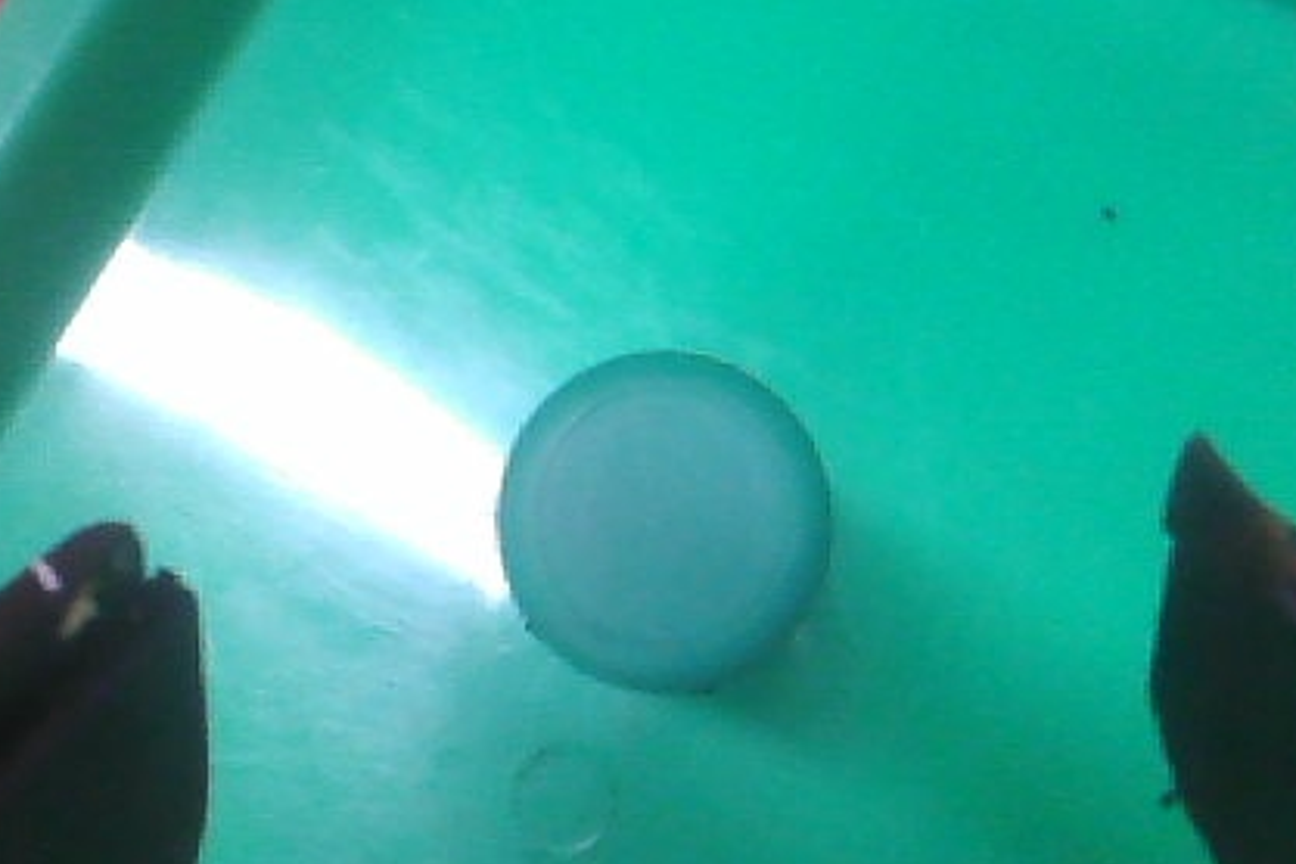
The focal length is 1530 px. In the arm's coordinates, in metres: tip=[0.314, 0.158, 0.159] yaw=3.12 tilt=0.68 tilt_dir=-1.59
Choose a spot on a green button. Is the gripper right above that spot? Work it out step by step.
Green button: pixel (663, 514)
Spot straight below the gripper: (677, 655)
Offset right in the image ≈ -0.001 m
Offset up in the image ≈ 0.015 m
Image right, in the arm's axes = (cos(yaw), sin(yaw)) = (cos(3.12), sin(3.12)) = (-1.000, 0.022)
Image up, in the arm's axes = (-sin(yaw), cos(yaw)) = (-0.022, -1.000)
Move = offset right * image right + offset up * image up = -0.001 * (-1.000, 0.022) + 0.015 * (-0.022, -1.000) = (0.001, -0.015) m
New position = tip + move = (0.314, 0.158) + (0.001, -0.015) = (0.315, 0.143) m
Length of the move = sqrt(0.001^2 + (-0.015)^2) = 0.015 m
Lined up (within 0.02 m)? 0.015 < 0.02, so yes
